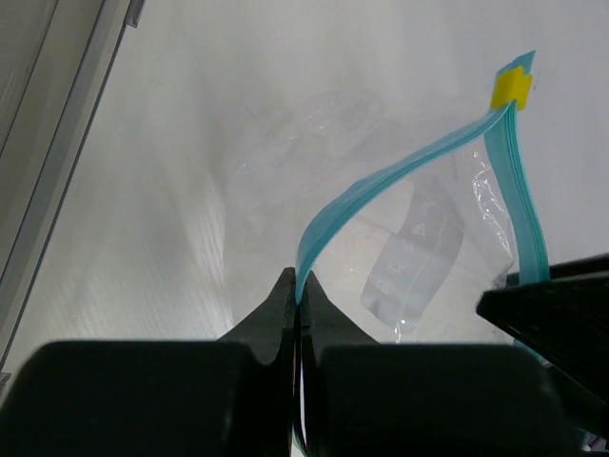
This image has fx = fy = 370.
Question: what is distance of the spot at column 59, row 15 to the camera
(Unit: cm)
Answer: 24.9 cm

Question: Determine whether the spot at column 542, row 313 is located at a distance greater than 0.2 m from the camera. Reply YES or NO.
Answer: NO

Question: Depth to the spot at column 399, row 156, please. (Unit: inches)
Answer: 14.3 in

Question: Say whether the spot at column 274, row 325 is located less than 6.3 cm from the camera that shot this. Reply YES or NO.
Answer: NO

